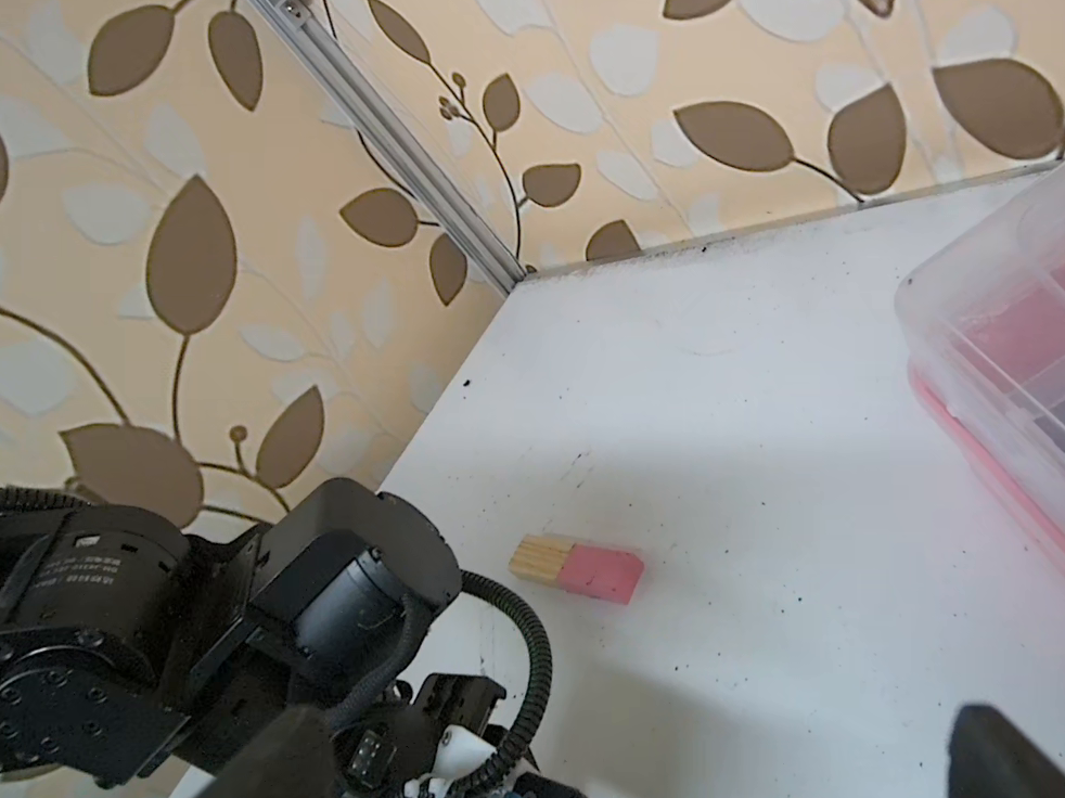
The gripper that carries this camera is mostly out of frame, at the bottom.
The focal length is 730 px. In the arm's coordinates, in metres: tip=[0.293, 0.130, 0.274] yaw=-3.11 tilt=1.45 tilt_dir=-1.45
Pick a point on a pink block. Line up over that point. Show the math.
Pink block: pixel (577, 570)
Spot straight below the gripper: below the picture
Error right in the picture ≈ -0.217 m
Error up in the picture ≈ 0.288 m
Picture right, in the arm's axes = (cos(yaw), sin(yaw)) = (cos(-3.11), sin(-3.11)) = (-1.000, -0.032)
Picture up, in the arm's axes = (-sin(yaw), cos(yaw)) = (0.032, -1.000)
Move = error right · picture right + error up · picture up = -0.217 · (-1.000, -0.032) + 0.288 · (0.032, -1.000) = (0.226, -0.281) m
New position = tip + move = (0.293, 0.130) + (0.226, -0.281) = (0.519, -0.151) m
Distance to move = √(0.226² + (-0.281)²) = 0.361 m
Lined up before the move (within 0.02 m)? 0.361 ≥ 0.02, so no
